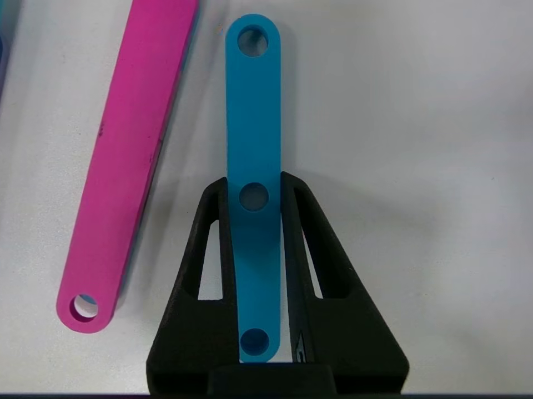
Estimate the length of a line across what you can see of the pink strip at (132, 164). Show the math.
Actual size ≈ 2.0 cm
Edge pixels: (93, 154), (154, 170)
Size in pixels = sqrt((154 - 93)^2 + (170 - 154)^2) = 63 px
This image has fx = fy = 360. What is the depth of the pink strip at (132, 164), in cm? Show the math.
Depth = focal length * actual size / size in pixels = 360 * 2.0 / 63 = 11.4 cm
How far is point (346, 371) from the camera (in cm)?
6.9
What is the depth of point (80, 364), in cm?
13.5
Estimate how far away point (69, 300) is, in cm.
12.1
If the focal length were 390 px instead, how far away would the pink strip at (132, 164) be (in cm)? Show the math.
Depth = focal length * actual size / size in pixels = 390 * 2.0 / 63 = 12.4 cm
